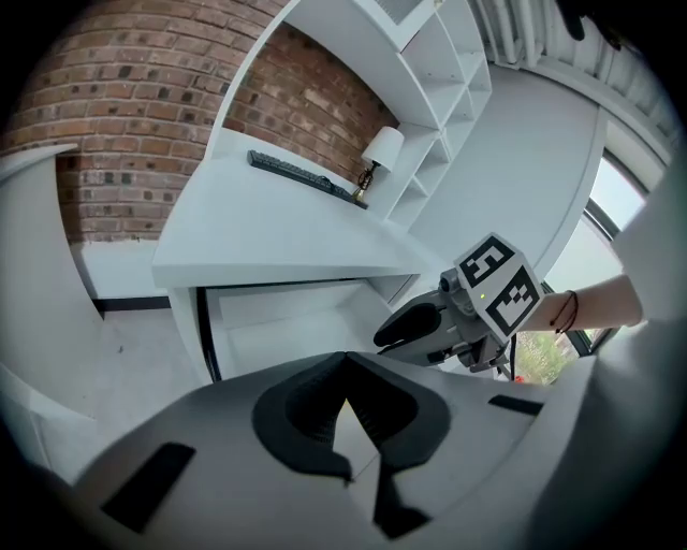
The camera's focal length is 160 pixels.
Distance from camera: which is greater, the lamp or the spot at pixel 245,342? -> lamp
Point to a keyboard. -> 301,172
